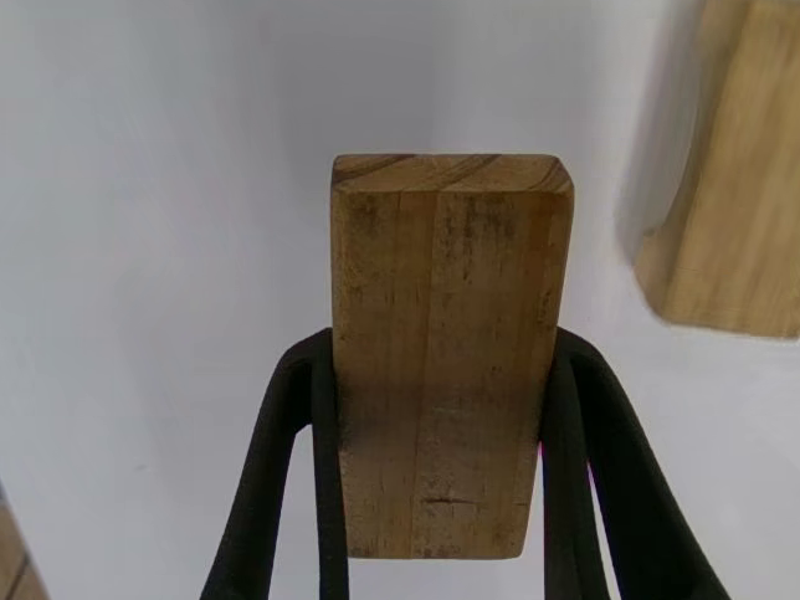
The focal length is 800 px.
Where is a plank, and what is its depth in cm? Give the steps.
Position in the image: (449, 222)
Endpoints: (333, 356), (550, 356)
Span in the image = 550 − 333 = 217 px
Real span ≈ 3.2 cm
Distance = focal length × real span ÷ span in the image = 800 × 3.2 ÷ 217 = 11.8 cm
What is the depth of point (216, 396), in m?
0.248
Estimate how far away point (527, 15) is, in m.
0.190
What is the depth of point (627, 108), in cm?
19.9
